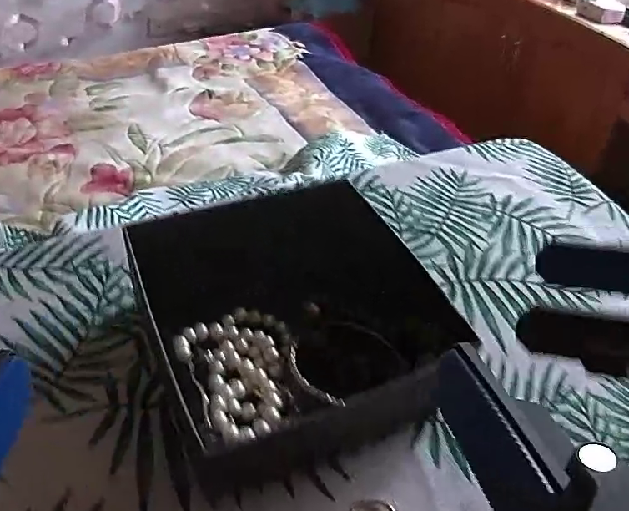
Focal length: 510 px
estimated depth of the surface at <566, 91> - 127.2 cm
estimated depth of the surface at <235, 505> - 20.4 cm
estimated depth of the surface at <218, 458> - 17.0 cm
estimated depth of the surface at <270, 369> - 23.7 cm
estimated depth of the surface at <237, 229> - 26.9 cm
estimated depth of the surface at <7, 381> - 9.3 cm
